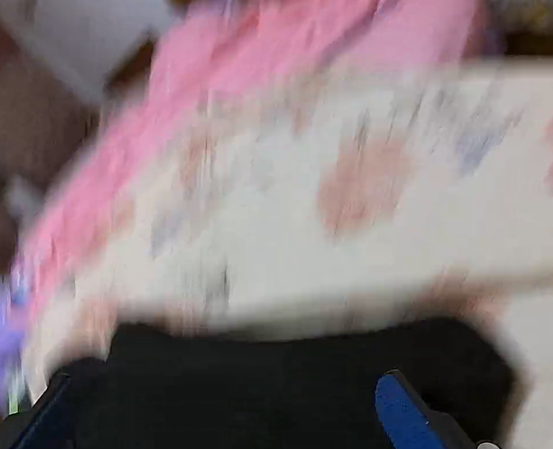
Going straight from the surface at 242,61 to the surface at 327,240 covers 38.6 in.
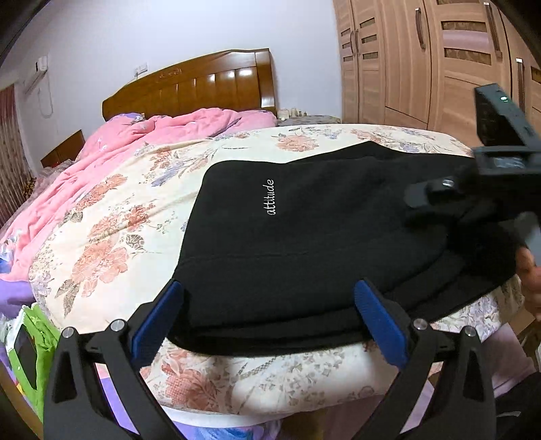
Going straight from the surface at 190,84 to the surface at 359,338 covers 75.6 in.
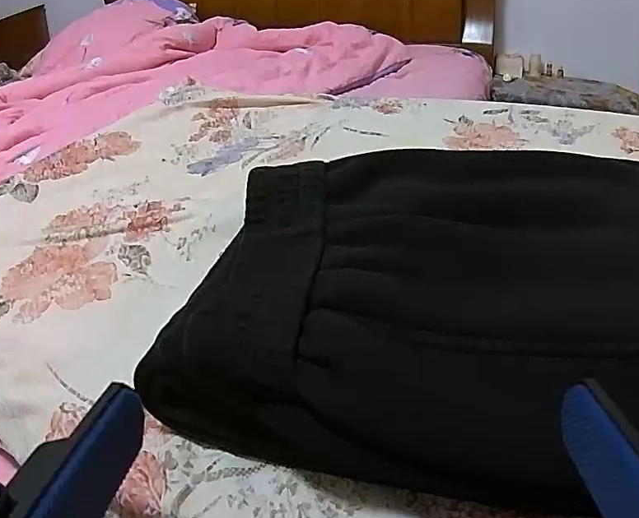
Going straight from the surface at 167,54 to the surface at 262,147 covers 39.0 in.
